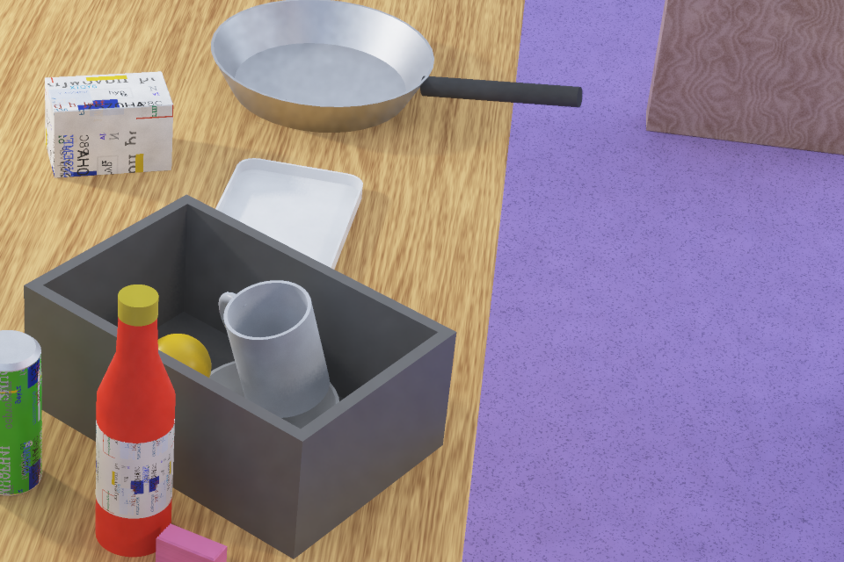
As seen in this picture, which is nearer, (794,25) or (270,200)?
(270,200)

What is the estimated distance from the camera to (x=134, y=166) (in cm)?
220.4

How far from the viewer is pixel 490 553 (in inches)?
112.79

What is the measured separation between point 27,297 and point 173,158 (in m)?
0.440

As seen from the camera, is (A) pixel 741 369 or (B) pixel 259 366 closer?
(B) pixel 259 366

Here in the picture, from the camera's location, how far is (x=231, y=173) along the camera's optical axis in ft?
7.300

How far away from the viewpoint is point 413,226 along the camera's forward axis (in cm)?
217.4

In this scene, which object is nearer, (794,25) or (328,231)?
(328,231)

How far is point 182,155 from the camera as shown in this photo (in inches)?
88.36

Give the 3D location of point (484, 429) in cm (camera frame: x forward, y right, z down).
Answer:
(308.0, 8.8, 20.8)

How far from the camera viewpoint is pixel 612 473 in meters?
3.025

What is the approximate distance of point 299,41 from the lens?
8.058 ft

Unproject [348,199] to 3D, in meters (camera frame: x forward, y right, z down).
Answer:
(2.198, -0.073, -0.081)

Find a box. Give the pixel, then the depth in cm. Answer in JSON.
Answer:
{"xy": [108, 124], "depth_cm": 216.9}

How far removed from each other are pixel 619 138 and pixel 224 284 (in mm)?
1912

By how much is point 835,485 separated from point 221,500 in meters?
1.470

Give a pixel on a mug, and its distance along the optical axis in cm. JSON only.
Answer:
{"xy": [282, 358], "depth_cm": 181.6}

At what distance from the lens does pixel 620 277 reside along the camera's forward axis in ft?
11.256

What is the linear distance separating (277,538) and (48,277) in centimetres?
29.8
